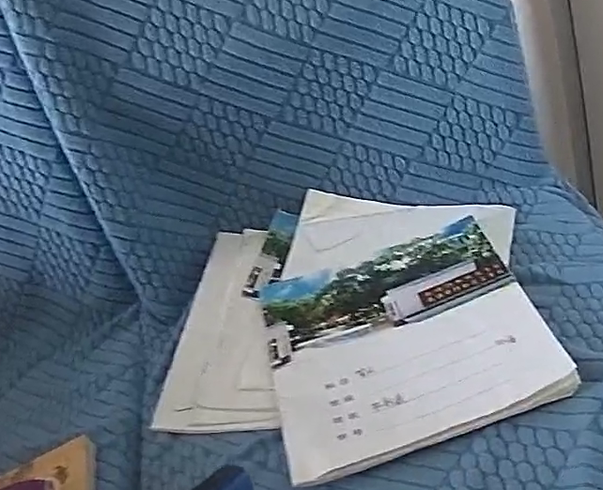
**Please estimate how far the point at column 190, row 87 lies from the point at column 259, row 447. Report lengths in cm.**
26

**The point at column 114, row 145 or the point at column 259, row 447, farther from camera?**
point at column 114, row 145

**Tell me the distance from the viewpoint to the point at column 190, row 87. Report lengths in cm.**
51

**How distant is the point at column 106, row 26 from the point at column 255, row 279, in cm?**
22

